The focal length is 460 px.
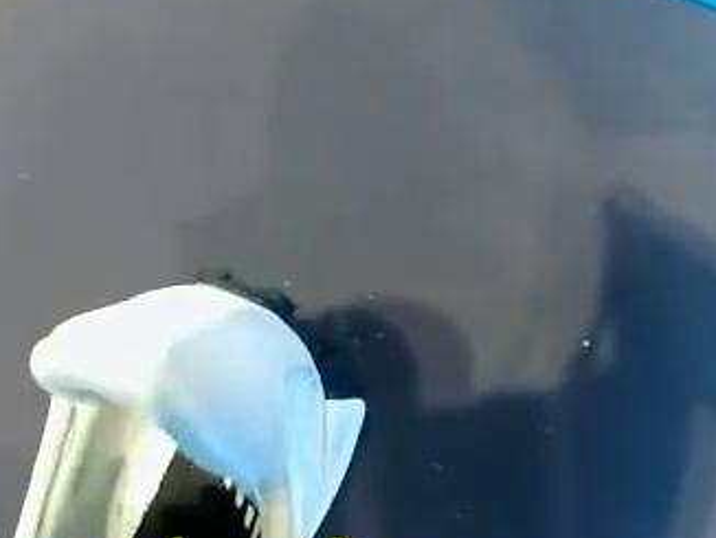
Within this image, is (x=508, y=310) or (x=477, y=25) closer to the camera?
(x=508, y=310)

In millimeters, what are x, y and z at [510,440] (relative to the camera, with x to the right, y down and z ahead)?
(68, 68, 181)

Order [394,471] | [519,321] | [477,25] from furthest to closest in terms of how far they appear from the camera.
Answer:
[477,25]
[519,321]
[394,471]

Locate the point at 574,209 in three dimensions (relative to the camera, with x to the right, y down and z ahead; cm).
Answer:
(10.7, -3.4, 21.0)

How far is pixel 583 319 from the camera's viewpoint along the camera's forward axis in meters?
0.197

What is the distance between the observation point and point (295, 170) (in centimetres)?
20.2

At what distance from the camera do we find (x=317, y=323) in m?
0.185

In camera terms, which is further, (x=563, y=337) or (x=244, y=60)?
(x=244, y=60)

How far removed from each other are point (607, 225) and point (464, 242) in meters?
0.082

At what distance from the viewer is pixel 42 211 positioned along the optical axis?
0.189 meters

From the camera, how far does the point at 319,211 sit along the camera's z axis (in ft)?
0.648

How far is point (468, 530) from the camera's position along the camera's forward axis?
0.556ft

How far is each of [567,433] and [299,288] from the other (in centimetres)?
13.4

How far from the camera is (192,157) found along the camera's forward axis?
0.200 metres

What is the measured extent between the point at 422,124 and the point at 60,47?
213 mm

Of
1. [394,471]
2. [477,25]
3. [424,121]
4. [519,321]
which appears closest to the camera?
[394,471]

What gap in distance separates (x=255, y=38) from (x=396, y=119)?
0.282 ft

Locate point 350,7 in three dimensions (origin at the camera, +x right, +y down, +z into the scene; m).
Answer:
(0.004, -0.148, 0.232)

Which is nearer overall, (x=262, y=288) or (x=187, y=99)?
(x=262, y=288)

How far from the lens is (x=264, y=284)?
0.188 meters

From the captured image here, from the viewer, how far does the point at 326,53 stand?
0.725 ft

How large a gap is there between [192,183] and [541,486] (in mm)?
205

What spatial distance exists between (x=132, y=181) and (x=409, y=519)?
0.636ft
